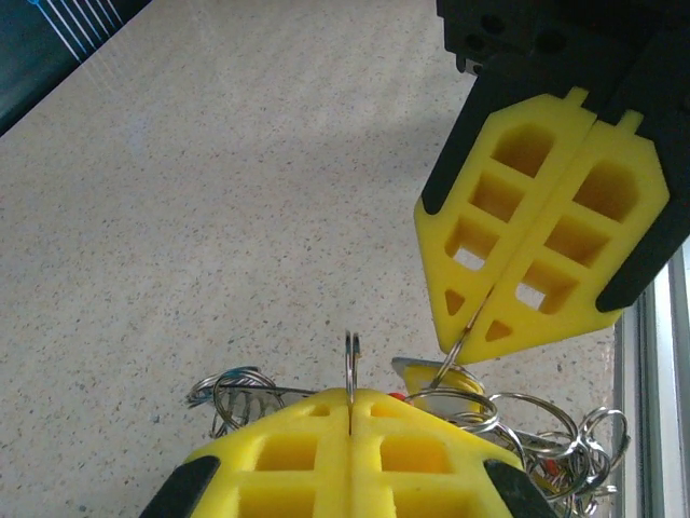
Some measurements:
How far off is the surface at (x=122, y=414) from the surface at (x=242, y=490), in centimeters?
Around 29.0 centimeters.
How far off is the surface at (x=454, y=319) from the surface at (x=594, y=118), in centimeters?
Around 5.2 centimeters.
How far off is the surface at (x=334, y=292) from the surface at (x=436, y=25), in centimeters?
Around 38.9 centimeters.
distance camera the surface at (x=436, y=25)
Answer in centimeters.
It's roughly 51.7 centimeters from the lens.
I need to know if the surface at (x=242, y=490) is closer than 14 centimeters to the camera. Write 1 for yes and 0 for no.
1
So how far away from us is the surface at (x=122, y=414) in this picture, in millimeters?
Depth: 296 millimeters.
